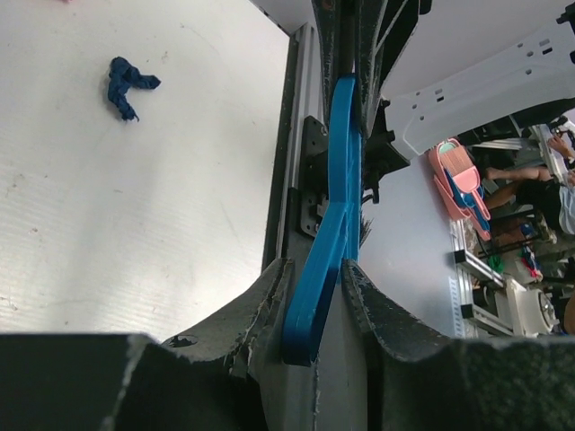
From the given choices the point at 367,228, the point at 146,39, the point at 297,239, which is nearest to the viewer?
the point at 146,39

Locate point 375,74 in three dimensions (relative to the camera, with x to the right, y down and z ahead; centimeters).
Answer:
(4.3, -6.7, 18.0)

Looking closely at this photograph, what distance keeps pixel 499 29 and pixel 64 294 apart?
0.758 metres

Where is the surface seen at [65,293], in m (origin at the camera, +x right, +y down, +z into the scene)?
(-0.163, 0.058, 0.303)

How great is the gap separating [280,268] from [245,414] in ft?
0.209

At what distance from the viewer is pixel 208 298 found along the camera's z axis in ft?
1.276

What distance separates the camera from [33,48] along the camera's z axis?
0.342m

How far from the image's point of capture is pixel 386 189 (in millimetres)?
731

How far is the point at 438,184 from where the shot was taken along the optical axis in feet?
2.968

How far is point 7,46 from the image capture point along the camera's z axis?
1.074 feet

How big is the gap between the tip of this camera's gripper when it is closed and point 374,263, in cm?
49.5

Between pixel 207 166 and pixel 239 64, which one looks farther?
pixel 239 64

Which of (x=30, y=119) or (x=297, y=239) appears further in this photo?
(x=297, y=239)

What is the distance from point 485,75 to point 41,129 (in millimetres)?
407

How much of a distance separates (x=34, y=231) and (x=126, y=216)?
7.0 centimetres

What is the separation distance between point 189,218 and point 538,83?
0.362 meters

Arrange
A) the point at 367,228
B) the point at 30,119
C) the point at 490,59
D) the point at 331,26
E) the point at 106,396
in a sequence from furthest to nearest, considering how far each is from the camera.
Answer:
the point at 367,228, the point at 490,59, the point at 30,119, the point at 331,26, the point at 106,396

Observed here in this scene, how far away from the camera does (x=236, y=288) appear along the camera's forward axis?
1.363 feet

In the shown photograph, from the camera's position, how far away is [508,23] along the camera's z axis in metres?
0.645

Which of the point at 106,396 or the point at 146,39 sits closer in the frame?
the point at 106,396

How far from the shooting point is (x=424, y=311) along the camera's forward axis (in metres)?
0.698

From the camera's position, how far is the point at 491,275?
95.1cm

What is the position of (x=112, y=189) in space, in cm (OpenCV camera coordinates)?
(-15.0, -2.2, 35.4)

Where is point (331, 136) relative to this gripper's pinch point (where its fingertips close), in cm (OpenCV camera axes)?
(0.4, -5.3, 1.4)

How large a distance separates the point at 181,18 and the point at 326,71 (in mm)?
370

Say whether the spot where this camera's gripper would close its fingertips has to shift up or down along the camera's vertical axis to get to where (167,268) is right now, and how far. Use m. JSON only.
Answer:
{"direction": "down", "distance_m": 0.028}

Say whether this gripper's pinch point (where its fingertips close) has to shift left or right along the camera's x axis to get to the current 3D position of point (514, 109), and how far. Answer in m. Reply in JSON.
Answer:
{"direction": "right", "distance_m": 0.215}
